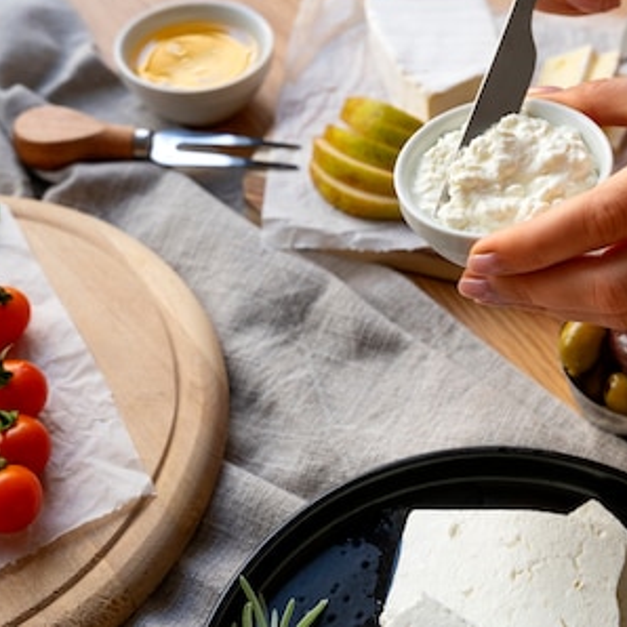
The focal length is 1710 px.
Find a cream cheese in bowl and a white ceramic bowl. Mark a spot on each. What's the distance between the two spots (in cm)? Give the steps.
Cream cheese in bowl: pixel (495, 173), depth ~ 64.8 cm
White ceramic bowl: pixel (453, 120), depth ~ 69.7 cm
Difference across the image ~ 2.8 cm
Depth difference = 69.7 - 64.8 = 4.9 cm
Distance = sqrt(difference across the image**2 + depth difference**2) = sqrt(2.8**2 + 4.9**2) = 5.6 cm
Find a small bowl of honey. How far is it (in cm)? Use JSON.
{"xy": [194, 57], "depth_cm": 87.7}
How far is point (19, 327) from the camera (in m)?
0.72
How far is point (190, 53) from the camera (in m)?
0.88
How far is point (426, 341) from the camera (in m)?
0.76
